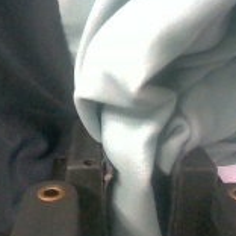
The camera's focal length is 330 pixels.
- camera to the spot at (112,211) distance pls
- Roughly 0.07 meters
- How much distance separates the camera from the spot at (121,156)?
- Roughly 0.07 meters
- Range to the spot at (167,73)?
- Roughly 0.07 meters
